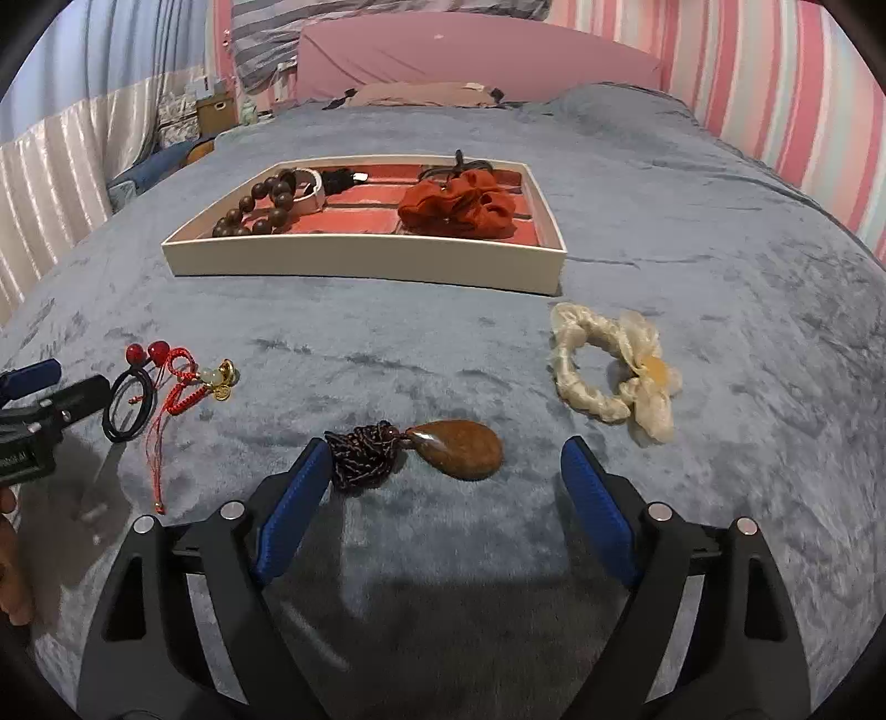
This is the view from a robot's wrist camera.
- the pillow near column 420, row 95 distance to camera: 122 cm
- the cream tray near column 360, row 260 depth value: 22 cm
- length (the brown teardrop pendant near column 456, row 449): 4 cm
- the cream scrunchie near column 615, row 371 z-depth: 18 cm
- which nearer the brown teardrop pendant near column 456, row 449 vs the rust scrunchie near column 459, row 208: the brown teardrop pendant
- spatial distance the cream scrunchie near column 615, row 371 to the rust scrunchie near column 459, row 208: 17 cm
